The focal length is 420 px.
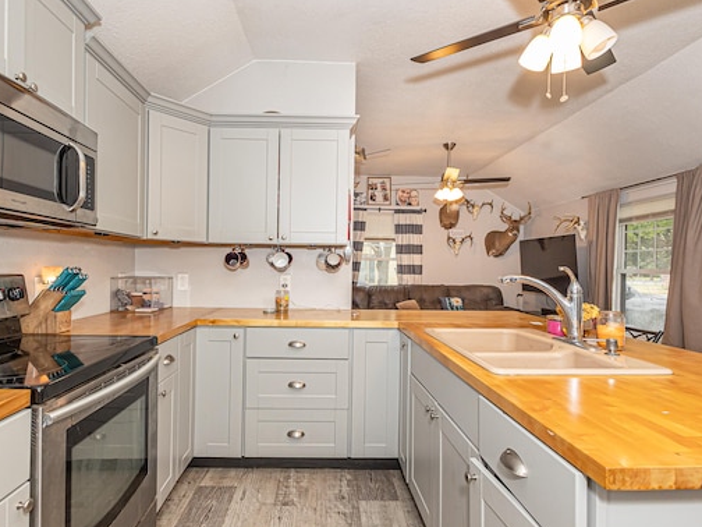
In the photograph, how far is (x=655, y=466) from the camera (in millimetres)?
727

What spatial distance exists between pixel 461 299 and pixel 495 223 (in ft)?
4.71

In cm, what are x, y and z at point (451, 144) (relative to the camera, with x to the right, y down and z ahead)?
(114, -136, 493)

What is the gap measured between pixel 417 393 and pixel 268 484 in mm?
1000

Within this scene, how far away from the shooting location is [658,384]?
4.01 feet

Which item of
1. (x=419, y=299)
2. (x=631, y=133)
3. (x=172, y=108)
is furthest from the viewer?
(x=419, y=299)

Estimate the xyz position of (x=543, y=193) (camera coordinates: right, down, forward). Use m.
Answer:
(2.58, -0.95, 5.95)

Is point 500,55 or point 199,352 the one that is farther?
point 500,55

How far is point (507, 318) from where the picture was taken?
2.80 metres

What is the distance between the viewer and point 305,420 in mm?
2468

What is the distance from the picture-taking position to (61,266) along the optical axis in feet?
6.58

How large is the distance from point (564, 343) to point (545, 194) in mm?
4782

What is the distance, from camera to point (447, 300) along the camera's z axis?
19.8 ft

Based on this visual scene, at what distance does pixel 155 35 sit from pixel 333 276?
183 cm

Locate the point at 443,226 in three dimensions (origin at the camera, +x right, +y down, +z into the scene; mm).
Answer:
(1428, -581, 6775)

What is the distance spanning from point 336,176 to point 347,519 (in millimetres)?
1927

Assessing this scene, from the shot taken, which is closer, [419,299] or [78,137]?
[78,137]

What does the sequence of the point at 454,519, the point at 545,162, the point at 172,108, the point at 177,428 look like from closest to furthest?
the point at 454,519 < the point at 177,428 < the point at 172,108 < the point at 545,162

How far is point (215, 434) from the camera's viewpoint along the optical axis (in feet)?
7.89

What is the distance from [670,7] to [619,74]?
0.83 metres

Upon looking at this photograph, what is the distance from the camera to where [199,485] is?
7.40 feet

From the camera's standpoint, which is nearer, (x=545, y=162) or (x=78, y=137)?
(x=78, y=137)

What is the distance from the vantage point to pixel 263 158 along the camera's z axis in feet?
8.90
